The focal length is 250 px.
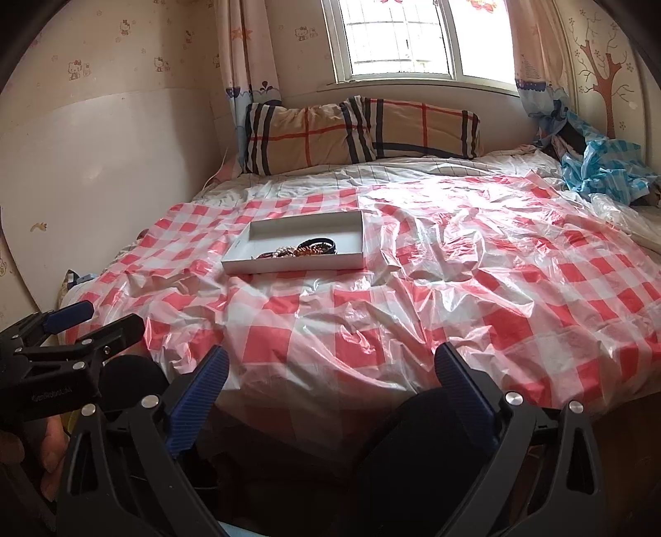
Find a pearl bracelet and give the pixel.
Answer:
[283,251]

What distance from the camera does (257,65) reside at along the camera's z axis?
0.94 metres

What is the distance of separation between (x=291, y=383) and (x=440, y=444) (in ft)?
0.54

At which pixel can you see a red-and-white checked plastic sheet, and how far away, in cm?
[455, 289], 35.3 cm

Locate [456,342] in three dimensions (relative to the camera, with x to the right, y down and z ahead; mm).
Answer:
(150, 79, 273)

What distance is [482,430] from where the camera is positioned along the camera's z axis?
0.208ft

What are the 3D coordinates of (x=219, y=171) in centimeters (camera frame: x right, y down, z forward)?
(-59.3, -55.6, 116.9)

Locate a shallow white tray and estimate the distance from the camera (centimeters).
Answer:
(350,235), 56.6 centimeters

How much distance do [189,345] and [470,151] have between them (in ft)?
4.44

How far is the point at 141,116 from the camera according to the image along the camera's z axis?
0.70 metres

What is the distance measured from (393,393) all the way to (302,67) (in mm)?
1487

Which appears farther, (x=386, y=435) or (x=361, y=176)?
(x=361, y=176)

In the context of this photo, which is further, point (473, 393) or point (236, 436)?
point (236, 436)

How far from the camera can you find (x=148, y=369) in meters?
0.28

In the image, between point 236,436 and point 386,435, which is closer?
point 386,435

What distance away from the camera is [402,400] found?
0.24m

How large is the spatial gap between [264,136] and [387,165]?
60.9 centimetres

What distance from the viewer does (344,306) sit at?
353 mm

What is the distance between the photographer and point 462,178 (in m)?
0.79

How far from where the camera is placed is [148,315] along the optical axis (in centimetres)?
34.8
